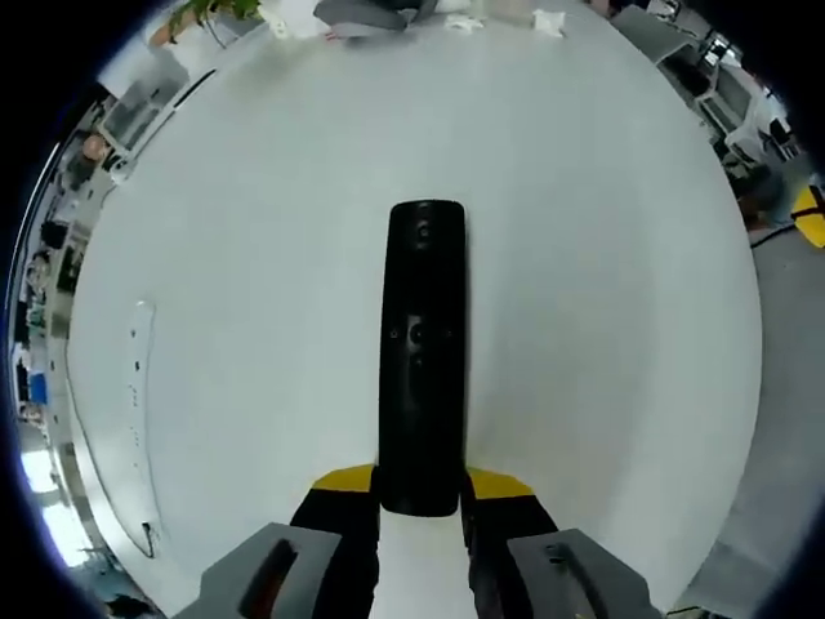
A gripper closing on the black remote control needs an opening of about 0.036 meters.
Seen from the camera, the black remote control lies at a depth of 0.111 meters.
